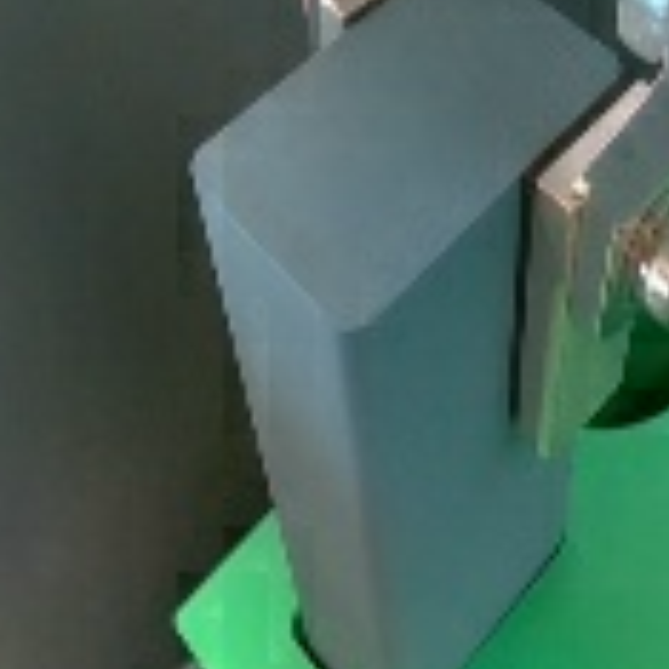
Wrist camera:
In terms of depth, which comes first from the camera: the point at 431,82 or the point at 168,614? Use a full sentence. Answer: Of the point at 431,82 and the point at 168,614, the shallower in depth is the point at 431,82.
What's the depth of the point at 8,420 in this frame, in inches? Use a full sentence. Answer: Relative to the camera, the point at 8,420 sits at a depth of 8.2 in.
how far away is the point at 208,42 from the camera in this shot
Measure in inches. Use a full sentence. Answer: Seen from the camera, the point at 208,42 lies at a depth of 8.8 in.
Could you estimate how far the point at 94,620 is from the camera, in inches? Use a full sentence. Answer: The camera's distance to the point at 94,620 comes out to 8.9 in.
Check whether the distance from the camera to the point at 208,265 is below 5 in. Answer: no
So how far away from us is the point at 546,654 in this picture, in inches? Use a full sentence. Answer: The estimated depth of the point at 546,654 from the camera is 6.5 in.
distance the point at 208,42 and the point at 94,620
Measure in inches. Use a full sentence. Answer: The distance of the point at 208,42 from the point at 94,620 is about 4.3 in.
